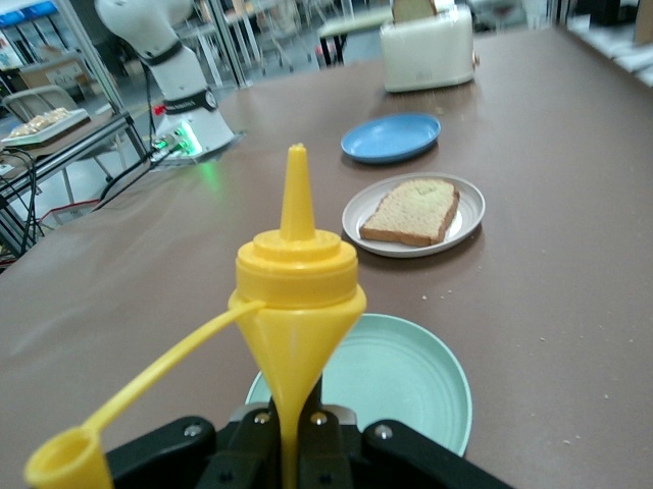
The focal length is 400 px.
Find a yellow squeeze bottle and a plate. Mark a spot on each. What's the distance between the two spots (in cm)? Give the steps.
Yellow squeeze bottle: pixel (298, 267), depth ≈ 10.5 cm
Plate: pixel (363, 204), depth ≈ 61.4 cm
Gap across the image ≈ 9.4 cm
Depth gap = 61.4 - 10.5 = 50.9 cm
Distance = sqrt(gap across the image^2 + depth gap^2) = sqrt(9.4^2 + 50.9^2) = 51.8 cm
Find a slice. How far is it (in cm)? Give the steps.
Location: (413, 216)
Edge pixels: (378, 205), (454, 216)
Span in the image = sqrt((454 - 378)^2 + (216 - 205)^2) = 77 px
True span ≈ 11.1 cm
Depth = focal length * true span / span in the image = 400 * 11.1 / 77 = 57.7 cm
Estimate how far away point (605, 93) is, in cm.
78.2
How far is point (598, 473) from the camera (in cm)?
27.7
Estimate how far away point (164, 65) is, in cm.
91.2
